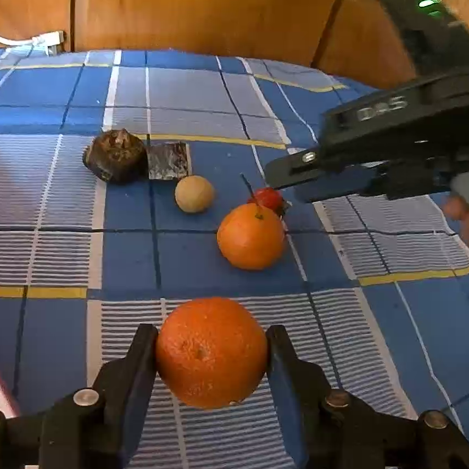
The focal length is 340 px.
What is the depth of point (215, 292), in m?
0.199
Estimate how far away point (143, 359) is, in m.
0.099
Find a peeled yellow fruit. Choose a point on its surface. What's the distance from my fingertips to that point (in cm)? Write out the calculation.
Where the fingertips would meet: at (209, 333), depth ≈ 13.1 cm
Peeled yellow fruit: at (195, 192), depth ≈ 22.5 cm
Ahead = object depth - fingertip depth = 22.5 - 13.1 = 9.4 cm
Right of the fingertips ≈ -0.9 cm
Down from the fingertips ≈ -7.0 cm
Total distance = √(ahead² + right² + down²) = √(9.4² + (-0.9)² + (-7.0)²) = 11.8 cm
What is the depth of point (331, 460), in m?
0.063
